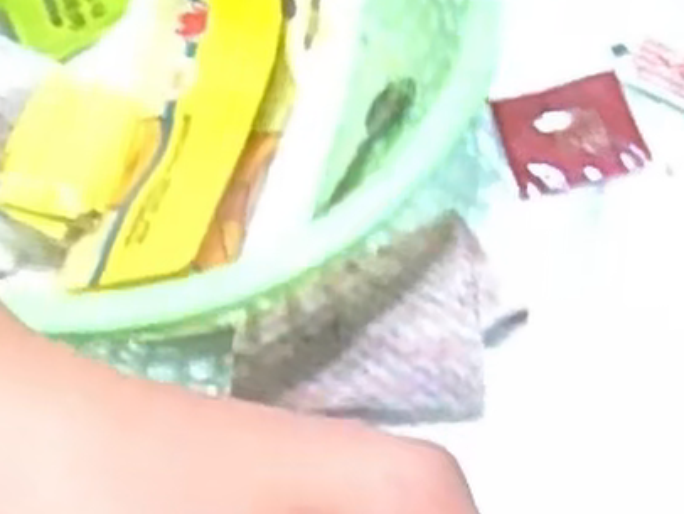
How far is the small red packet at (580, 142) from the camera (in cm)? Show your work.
Endpoints: (504, 154), (635, 119)
True span ≈ 6.8 cm
Apparent span = √((635 − 504)² + (154 − 119)²) = 136 px
Focal length ≈ 1290 px
Depth = focal length × true span ÷ apparent span = 1290 × 6.8 ÷ 136 = 64.5 cm
